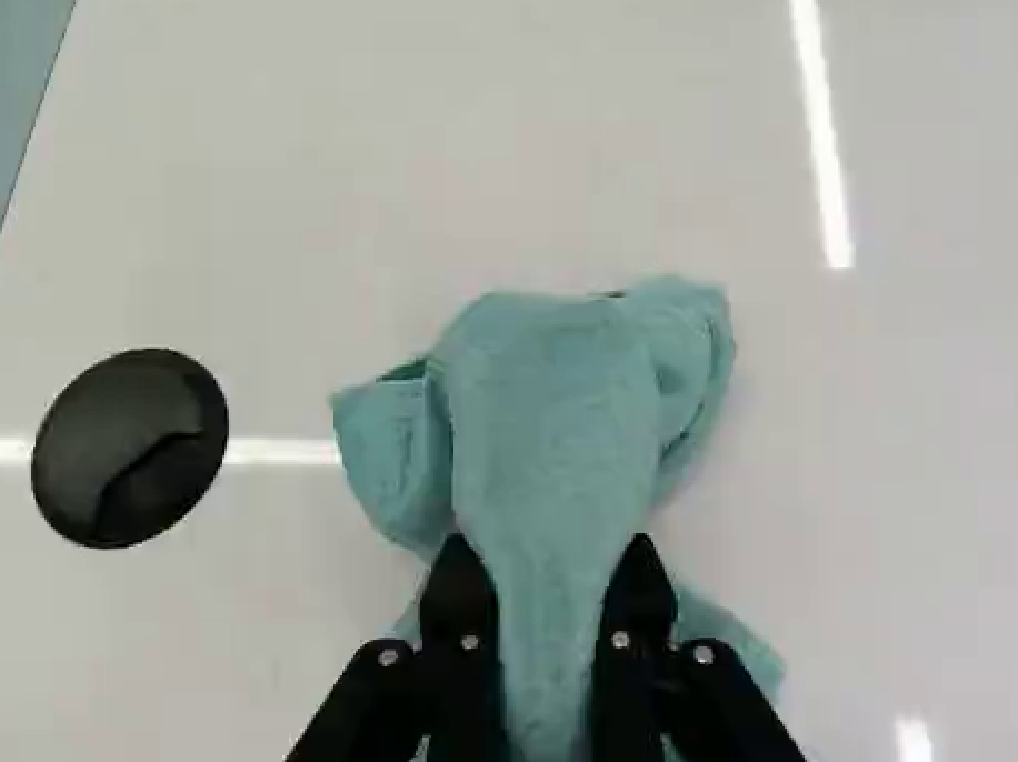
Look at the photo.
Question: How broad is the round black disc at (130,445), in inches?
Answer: 3.6 in

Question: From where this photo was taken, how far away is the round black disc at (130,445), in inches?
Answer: 9.0 in

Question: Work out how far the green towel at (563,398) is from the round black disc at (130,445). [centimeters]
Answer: 20.7 cm

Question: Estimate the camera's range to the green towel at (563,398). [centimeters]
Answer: 13.5 cm

